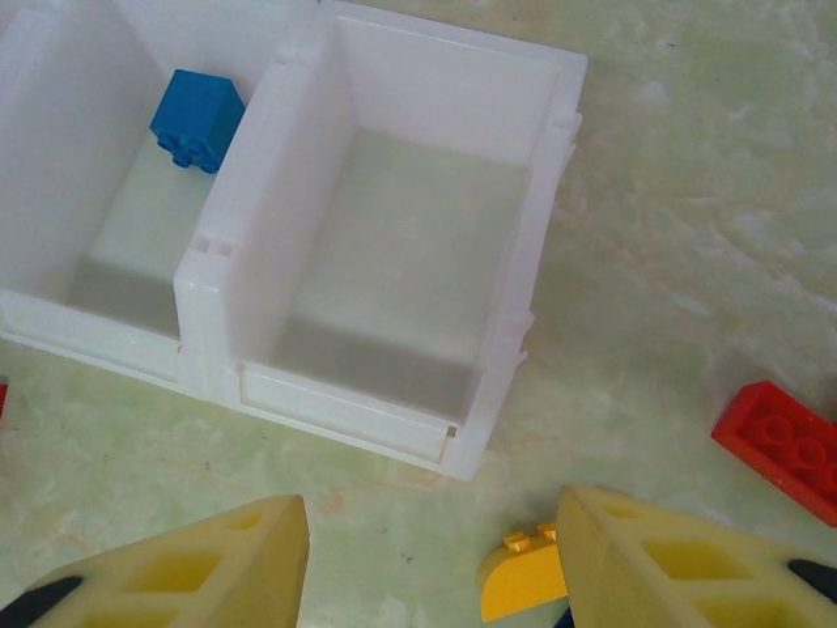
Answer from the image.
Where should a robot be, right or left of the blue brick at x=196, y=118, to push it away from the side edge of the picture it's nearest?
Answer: left
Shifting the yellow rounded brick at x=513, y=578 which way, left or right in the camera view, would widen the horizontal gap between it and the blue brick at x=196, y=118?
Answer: right
